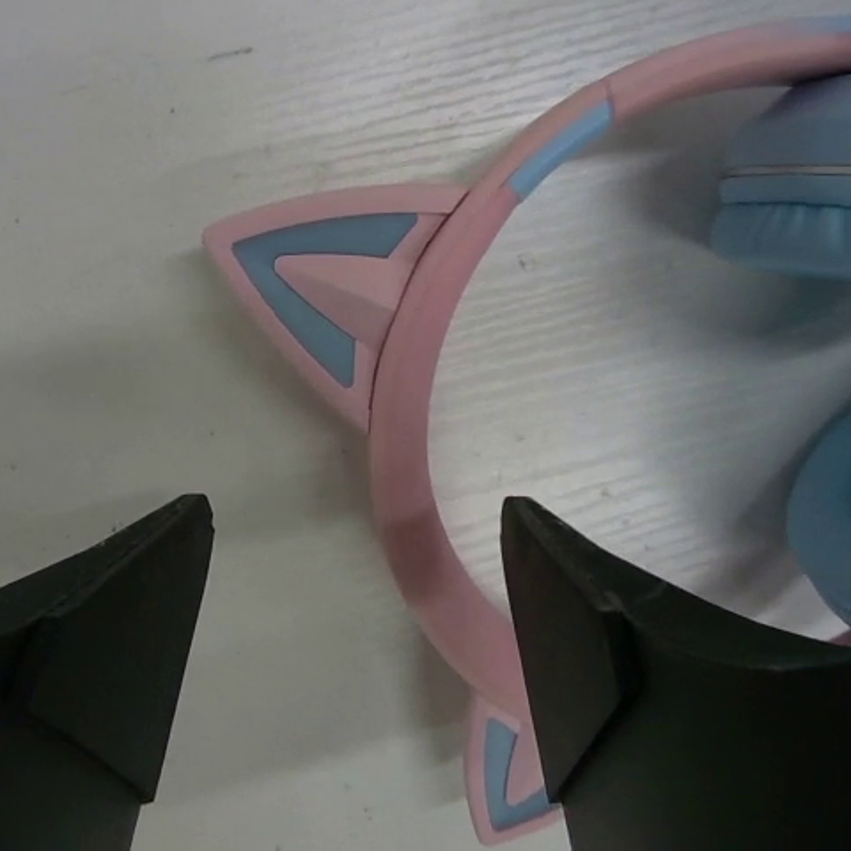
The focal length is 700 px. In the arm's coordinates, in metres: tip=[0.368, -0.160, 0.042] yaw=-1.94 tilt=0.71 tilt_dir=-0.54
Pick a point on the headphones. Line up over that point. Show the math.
Headphones: at (839, 181)
Going straight down, the gripper lands at: (352, 474)
Error right in the picture ≈ 0.086 m
Error up in the picture ≈ 0.066 m
Picture right, in the arm's axes = (cos(yaw), sin(yaw)) = (cos(-1.94), sin(-1.94)) = (-0.361, -0.933)
Picture up, in the arm's axes = (-sin(yaw), cos(yaw)) = (0.933, -0.361)
Move = error right × picture right + error up × picture up = 0.086 × (-0.361, -0.933) + 0.066 × (0.933, -0.361) = (0.031, -0.104) m
Target = tip + move = (0.368, -0.160) + (0.031, -0.104) = (0.399, -0.264) m
Length of the move = √(0.031² + (-0.104)²) = 0.109 m
Lined up to begin with (within 0.02 m)? 0.109 ≥ 0.02, so no
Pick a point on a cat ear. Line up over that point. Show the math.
Cat ear: at (320, 266)
Going straight down, the gripper lands at: (352, 474)
Error right in the picture ≈ -0.008 m
Error up in the picture ≈ 0.052 m
Picture right, in the arm's axes = (cos(yaw), sin(yaw)) = (cos(-1.94), sin(-1.94)) = (-0.361, -0.933)
Picture up, in the arm's axes = (-sin(yaw), cos(yaw)) = (0.933, -0.361)
Move = error right × picture right + error up × picture up = -0.008 × (-0.361, -0.933) + 0.052 × (0.933, -0.361) = (0.051, -0.011) m
Target = tip + move = (0.368, -0.160) + (0.051, -0.011) = (0.419, -0.171) m
Length of the move = √(0.051² + (-0.011)²) = 0.052 m
Lined up to begin with (within 0.02 m)? 0.052 ≥ 0.02, so no
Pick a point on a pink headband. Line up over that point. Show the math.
Pink headband: at (382, 293)
Going straight down, the gripper lands at: (352, 474)
Error right in the picture ≈ 0.004 m
Error up in the picture ≈ 0.045 m
Picture right, in the arm's axes = (cos(yaw), sin(yaw)) = (cos(-1.94), sin(-1.94)) = (-0.361, -0.933)
Picture up, in the arm's axes = (-sin(yaw), cos(yaw)) = (0.933, -0.361)
Move = error right × picture right + error up × picture up = 0.004 × (-0.361, -0.933) + 0.045 × (0.933, -0.361) = (0.041, -0.020) m
Target = tip + move = (0.368, -0.160) + (0.041, -0.020) = (0.409, -0.180) m
Length of the move = √(0.041² + (-0.020)²) = 0.046 m
Lined up to begin with (within 0.02 m)? 0.046 ≥ 0.02, so no
